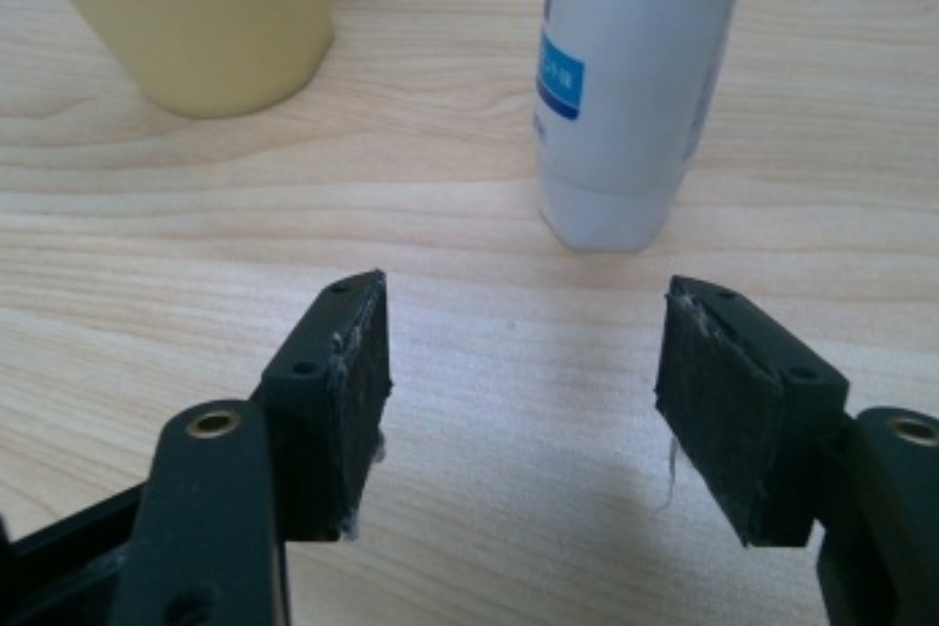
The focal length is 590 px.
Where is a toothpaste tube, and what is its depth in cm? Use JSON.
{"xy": [624, 96], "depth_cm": 11.1}
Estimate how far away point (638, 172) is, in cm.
12.8
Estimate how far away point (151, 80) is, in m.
0.188
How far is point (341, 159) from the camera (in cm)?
18.4
